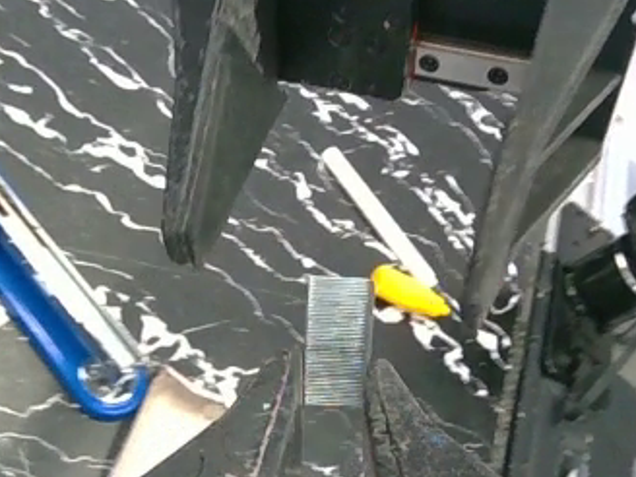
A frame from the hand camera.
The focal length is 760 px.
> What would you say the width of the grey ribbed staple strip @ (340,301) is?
0.012 metres
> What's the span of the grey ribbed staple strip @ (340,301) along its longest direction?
0.026 metres
